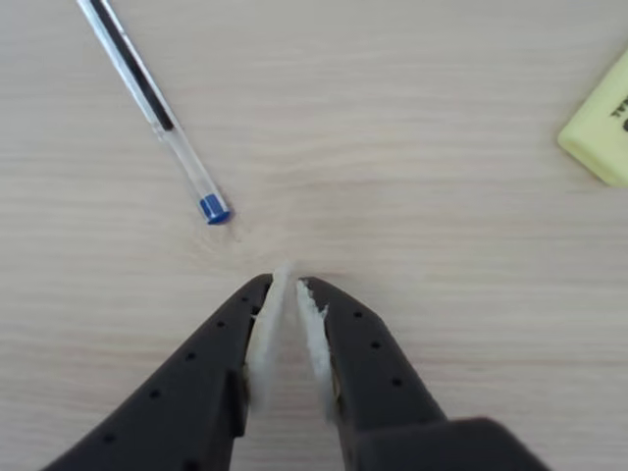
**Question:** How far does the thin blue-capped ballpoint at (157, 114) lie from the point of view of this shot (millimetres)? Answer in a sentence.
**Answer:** From where the picture was taken, the thin blue-capped ballpoint at (157, 114) is about 134 mm away.

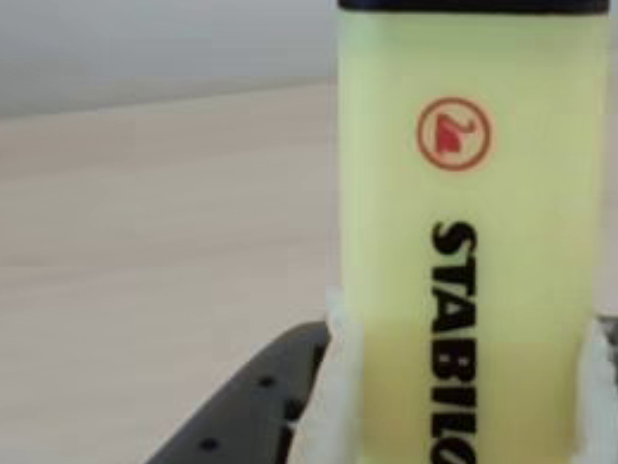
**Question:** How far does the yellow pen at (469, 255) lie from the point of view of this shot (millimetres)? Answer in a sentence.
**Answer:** From where the picture was taken, the yellow pen at (469, 255) is about 112 mm away.

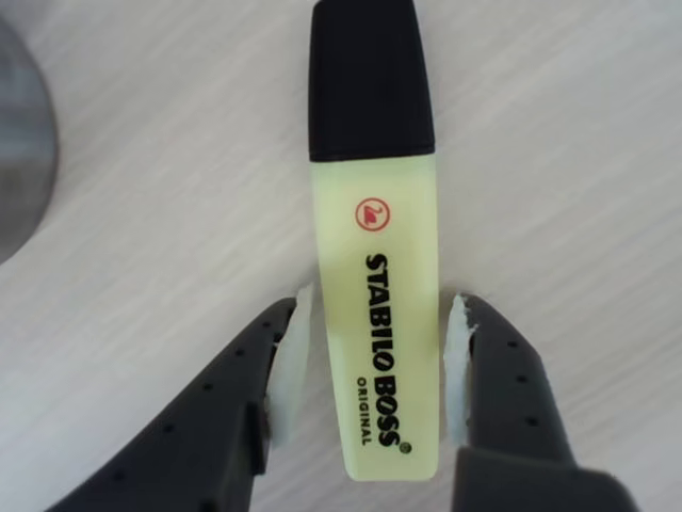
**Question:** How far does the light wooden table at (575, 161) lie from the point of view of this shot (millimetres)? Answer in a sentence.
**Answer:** From where the picture was taken, the light wooden table at (575, 161) is about 115 mm away.

